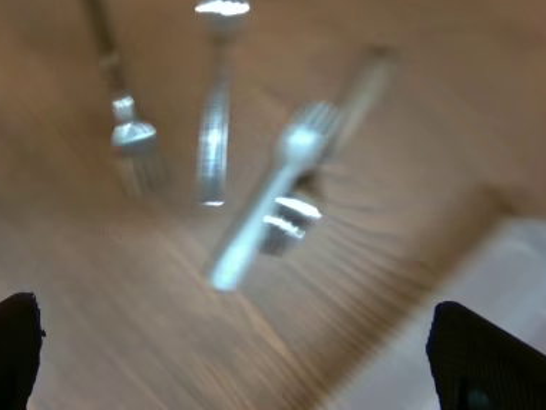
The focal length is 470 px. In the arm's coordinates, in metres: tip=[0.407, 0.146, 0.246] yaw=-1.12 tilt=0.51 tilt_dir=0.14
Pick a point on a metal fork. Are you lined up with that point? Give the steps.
Metal fork: at (222, 6)
Going straight down, the gripper lands at: (178, 206)
Error right in the image ~ 0.031 m
Error up in the image ~ 0.149 m
Image right, in the arm's axes = (cos(yaw), sin(yaw)) = (cos(-1.12), sin(-1.12)) = (0.436, -0.900)
Image up, in the arm's axes = (-sin(yaw), cos(yaw)) = (0.900, 0.436)
Move = error right * image right + error up * image up = 0.031 * (0.436, -0.900) + 0.149 * (0.900, 0.436) = (0.148, 0.037) m
New position = tip + move = (0.407, 0.146) + (0.148, 0.037) = (0.555, 0.183) m
Length of the move = sqrt(0.148**2 + 0.037**2) = 0.153 m
Lined up (within 0.02 m)? 0.153 >= 0.02, so no
